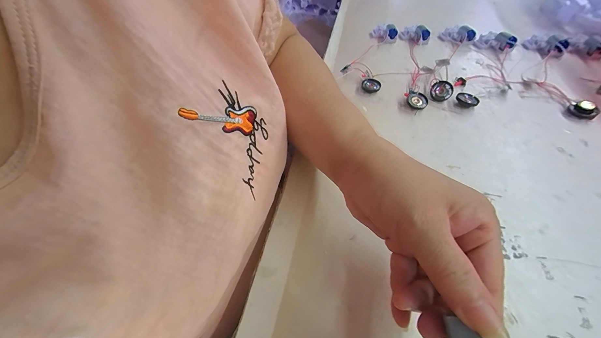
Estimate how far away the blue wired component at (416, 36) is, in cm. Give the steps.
Edge pixels: (399, 32), (428, 41)
Actual span ≈ 5.2 cm
Apparent span = √((428 − 399)² + (41 − 32)²) = 30 px
Focal length ≈ 250 px
Distance from the camera = focal length × actual span ÷ apparent span = 250 × 5.2 ÷ 30 = 43.3 cm
